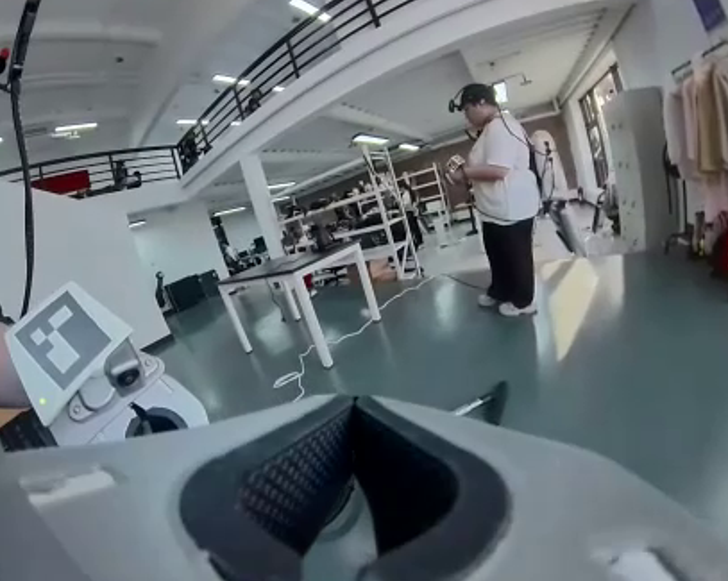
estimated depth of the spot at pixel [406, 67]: 2.18 meters
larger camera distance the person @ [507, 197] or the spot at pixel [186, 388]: The spot at pixel [186, 388]
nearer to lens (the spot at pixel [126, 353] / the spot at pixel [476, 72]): The spot at pixel [126, 353]
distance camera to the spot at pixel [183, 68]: 3.64 meters
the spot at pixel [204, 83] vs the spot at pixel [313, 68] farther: The spot at pixel [204, 83]
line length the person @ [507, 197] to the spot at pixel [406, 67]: 1.90 meters
